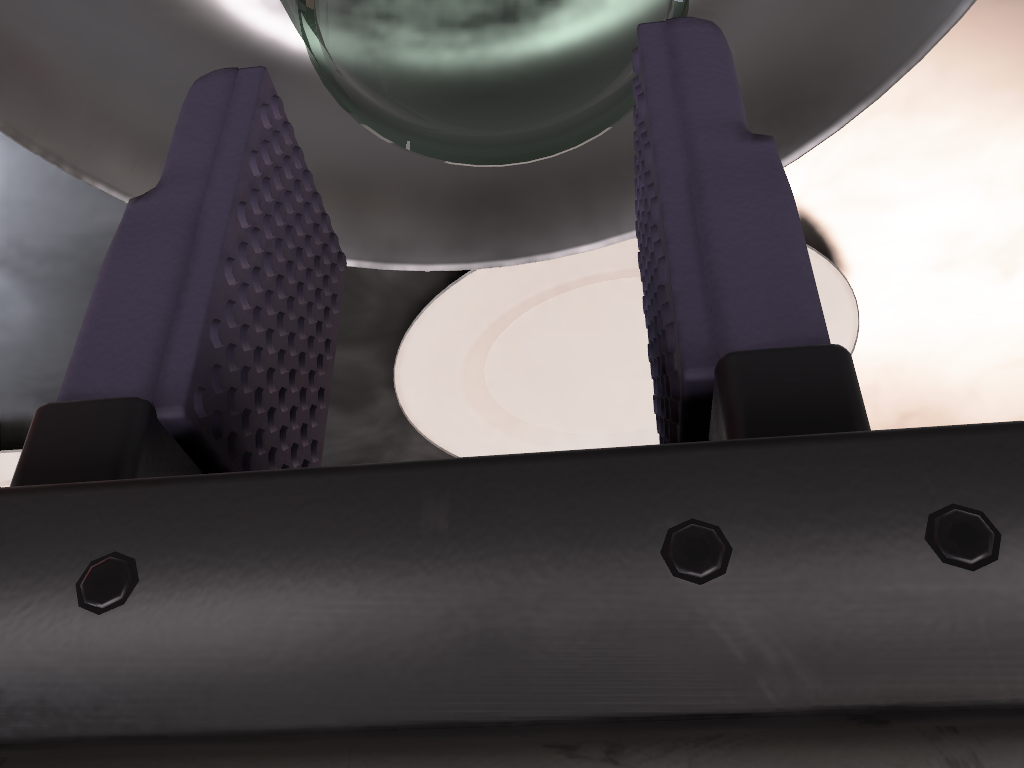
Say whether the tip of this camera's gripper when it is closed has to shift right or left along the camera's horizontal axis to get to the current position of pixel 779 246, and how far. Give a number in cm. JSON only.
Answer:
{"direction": "right", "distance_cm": 3.1}

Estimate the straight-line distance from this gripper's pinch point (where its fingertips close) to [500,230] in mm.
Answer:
152

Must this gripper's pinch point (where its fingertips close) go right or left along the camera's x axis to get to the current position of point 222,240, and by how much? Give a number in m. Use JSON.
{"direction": "left", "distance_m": 0.025}

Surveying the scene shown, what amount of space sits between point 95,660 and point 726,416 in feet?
0.169

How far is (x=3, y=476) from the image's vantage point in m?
0.523

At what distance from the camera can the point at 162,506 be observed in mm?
71

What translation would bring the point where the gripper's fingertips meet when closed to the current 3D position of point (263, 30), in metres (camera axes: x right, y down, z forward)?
(-0.068, -0.073, 0.144)

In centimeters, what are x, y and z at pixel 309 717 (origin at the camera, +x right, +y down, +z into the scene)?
(-1.3, 2.2, 6.0)

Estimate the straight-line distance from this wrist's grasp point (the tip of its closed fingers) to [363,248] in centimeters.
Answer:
15.1

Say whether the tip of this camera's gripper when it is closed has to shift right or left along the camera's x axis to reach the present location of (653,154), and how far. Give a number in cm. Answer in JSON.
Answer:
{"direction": "right", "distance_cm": 2.1}

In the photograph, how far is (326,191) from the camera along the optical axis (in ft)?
0.898

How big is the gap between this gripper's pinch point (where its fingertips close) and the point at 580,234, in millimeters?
150

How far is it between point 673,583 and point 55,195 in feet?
1.199

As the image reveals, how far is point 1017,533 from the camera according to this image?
0.061 m

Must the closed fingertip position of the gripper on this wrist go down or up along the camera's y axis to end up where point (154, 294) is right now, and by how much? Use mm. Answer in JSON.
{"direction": "down", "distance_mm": 22}

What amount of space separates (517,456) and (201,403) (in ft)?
0.115

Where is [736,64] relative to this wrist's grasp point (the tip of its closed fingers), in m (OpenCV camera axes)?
(0.069, -0.060, 0.133)

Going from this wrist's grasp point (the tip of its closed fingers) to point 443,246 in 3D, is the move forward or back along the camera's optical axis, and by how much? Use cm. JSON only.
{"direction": "forward", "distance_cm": 15.0}

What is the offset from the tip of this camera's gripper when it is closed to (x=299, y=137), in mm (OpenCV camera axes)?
(-58, -43, 147)

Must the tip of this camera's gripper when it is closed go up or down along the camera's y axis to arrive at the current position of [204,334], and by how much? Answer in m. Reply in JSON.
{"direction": "down", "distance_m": 0.026}
